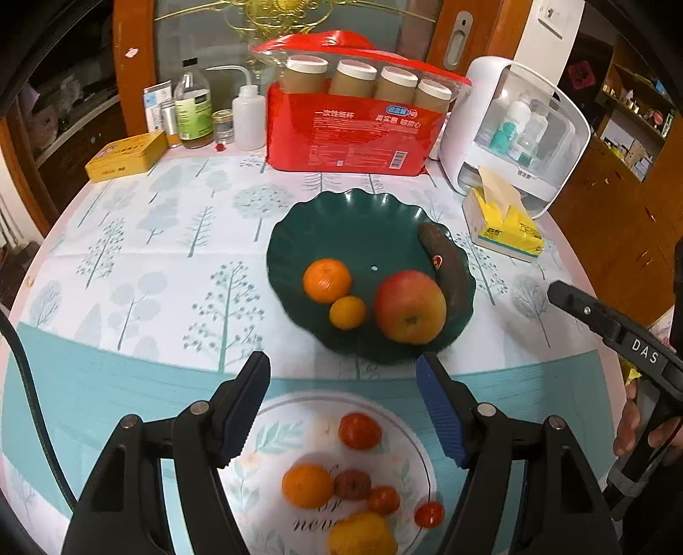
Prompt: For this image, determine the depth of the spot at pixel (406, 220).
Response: 351mm

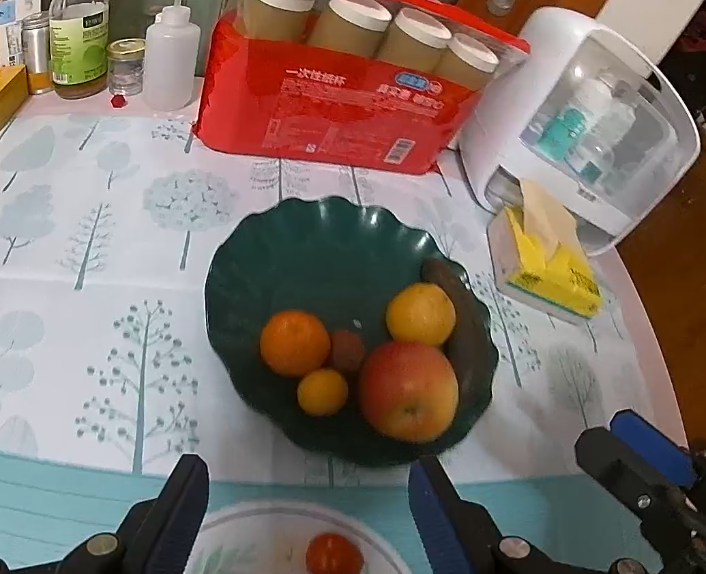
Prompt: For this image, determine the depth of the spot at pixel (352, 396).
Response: 295mm

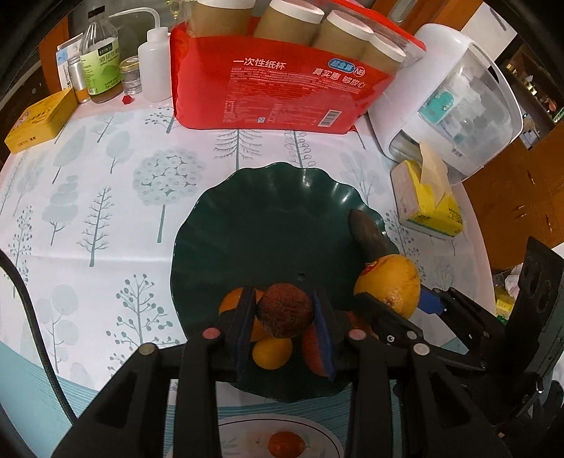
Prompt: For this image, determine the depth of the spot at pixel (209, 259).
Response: 190mm

